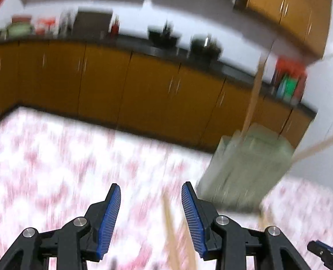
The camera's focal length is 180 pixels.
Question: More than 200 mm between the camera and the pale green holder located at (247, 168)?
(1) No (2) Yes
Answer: 2

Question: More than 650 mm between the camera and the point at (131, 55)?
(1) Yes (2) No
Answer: 1

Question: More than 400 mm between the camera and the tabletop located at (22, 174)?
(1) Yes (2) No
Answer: 2

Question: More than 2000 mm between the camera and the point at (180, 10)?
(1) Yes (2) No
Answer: 2

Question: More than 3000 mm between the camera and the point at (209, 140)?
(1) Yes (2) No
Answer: 2

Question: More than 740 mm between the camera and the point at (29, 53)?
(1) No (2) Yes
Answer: 2

